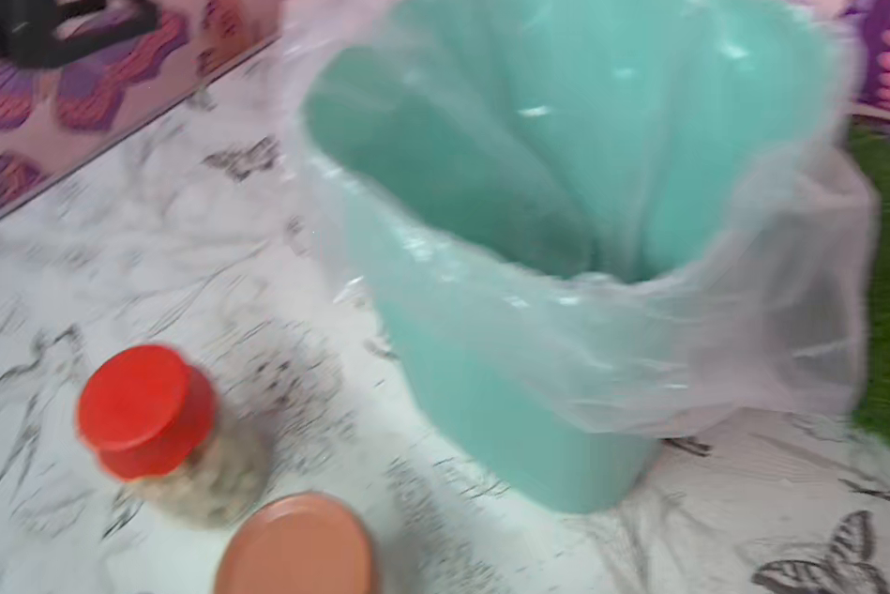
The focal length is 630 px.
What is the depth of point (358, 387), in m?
0.503
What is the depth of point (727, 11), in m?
0.330
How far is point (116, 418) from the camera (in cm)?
35.5
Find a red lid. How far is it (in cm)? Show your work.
Position in the image: (145, 397)
Opposite edges: (100, 367), (189, 455)
Apparent size = √((189 − 100)² + (455 − 367)²) = 125 px
Real size ≈ 7.2 cm
Depth = focal length × real size / apparent size = 630 × 7.2 / 125 = 36.3 cm
